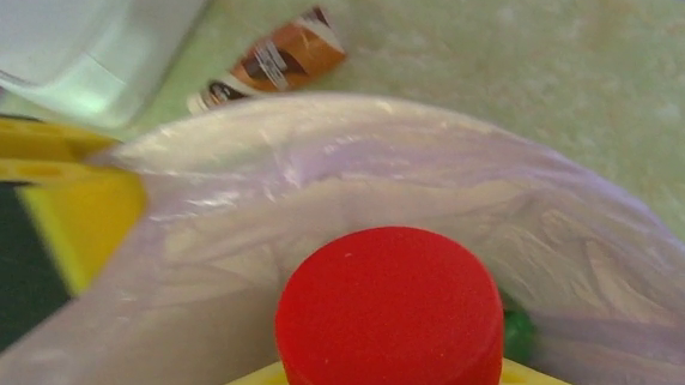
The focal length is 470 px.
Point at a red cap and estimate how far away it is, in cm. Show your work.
Position in the image: (389, 316)
Edges: (279, 351), (502, 351)
Size in the image = 502 - 279 = 223 px
Real size: about 2.8 cm
Distance = focal length * real size / size in the image = 470 * 2.8 / 223 = 5.9 cm
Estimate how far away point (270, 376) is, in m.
0.079
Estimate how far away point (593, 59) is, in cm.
45.6
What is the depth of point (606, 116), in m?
0.440
